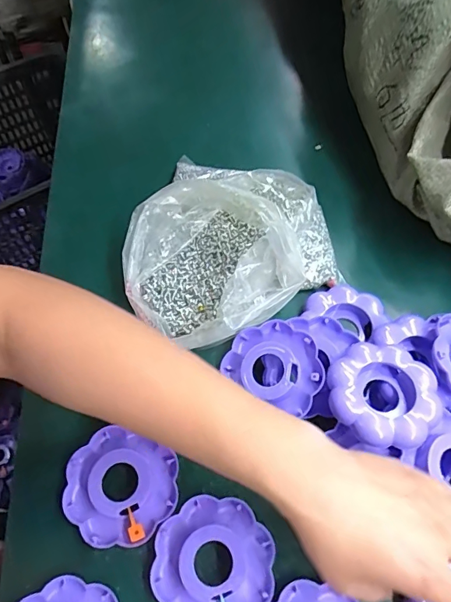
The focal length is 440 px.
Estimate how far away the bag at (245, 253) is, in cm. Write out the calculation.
Endpoints: (122, 275), (342, 276)
True size ≈ 21.0 cm
Size in pixels = √((342 − 122)² + (276 − 275)²) = 220 px
Distance from the camera = focal length × true size / size in pixels = 440 × 21.0 / 220 = 42.0 cm
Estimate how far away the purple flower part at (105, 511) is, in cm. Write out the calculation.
Endpoints: (110, 425), (110, 547)
True size ≈ 9.3 cm
Size in pixels = 547 − 425 = 122 px
Distance from the camera = focal length × true size / size in pixels = 440 × 9.3 / 122 = 33.5 cm
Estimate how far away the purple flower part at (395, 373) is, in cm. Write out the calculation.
Endpoints: (329, 401), (442, 402)
True size ≈ 8.8 cm
Size in pixels = √((442 − 329)² + (402 − 401)²) = 113 px
Distance from the camera = focal length × true size / size in pixels = 440 × 8.8 / 113 = 34.3 cm
